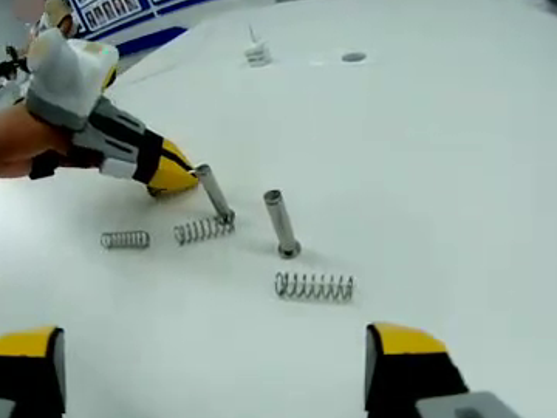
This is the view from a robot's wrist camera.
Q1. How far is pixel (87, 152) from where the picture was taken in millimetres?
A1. Estimated at 239 mm.

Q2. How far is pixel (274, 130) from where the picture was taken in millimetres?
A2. Estimated at 367 mm.

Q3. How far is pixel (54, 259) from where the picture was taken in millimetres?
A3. Estimated at 293 mm.

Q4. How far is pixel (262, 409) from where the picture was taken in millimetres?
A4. Estimated at 163 mm.

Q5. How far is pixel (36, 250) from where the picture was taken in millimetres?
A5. Estimated at 313 mm.

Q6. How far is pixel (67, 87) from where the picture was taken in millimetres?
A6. Estimated at 197 mm.

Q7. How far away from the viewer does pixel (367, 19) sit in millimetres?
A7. That's 612 mm.

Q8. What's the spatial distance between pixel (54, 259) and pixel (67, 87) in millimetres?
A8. They're about 199 mm apart.

